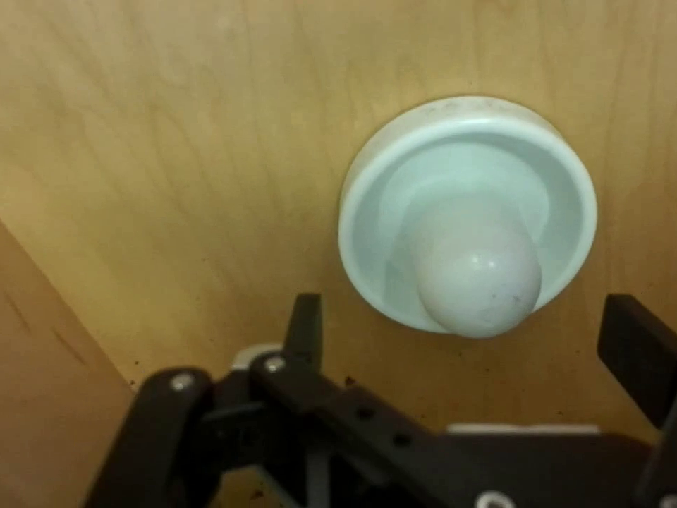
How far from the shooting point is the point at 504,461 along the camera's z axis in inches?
3.40

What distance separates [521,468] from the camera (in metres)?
0.085

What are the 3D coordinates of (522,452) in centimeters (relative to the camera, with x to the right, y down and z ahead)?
(3.2, 3.5, 8.9)

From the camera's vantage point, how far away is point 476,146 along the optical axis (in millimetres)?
188

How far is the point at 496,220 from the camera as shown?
18.8cm

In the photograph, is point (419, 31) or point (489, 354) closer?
point (419, 31)

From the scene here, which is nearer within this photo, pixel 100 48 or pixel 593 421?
pixel 100 48

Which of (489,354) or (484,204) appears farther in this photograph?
(489,354)

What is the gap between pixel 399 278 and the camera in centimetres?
22.1

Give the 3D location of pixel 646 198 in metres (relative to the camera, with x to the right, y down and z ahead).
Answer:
(0.129, -0.023, 0.212)

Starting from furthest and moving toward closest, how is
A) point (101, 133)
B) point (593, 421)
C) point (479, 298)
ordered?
point (593, 421)
point (101, 133)
point (479, 298)

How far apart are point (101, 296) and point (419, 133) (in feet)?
0.555

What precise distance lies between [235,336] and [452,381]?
4.66 inches

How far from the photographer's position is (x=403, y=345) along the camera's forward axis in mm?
266

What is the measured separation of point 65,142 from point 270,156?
0.080 meters

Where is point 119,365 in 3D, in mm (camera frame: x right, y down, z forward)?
(-115, 59, 277)

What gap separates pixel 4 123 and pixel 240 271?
108 millimetres

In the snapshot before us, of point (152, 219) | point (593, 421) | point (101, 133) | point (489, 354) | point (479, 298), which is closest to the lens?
point (479, 298)

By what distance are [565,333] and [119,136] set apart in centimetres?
22.4

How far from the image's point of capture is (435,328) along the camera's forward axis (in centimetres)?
23.5

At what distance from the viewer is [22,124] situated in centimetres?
20.6

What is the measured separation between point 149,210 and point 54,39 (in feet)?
0.233

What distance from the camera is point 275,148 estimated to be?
0.208 meters
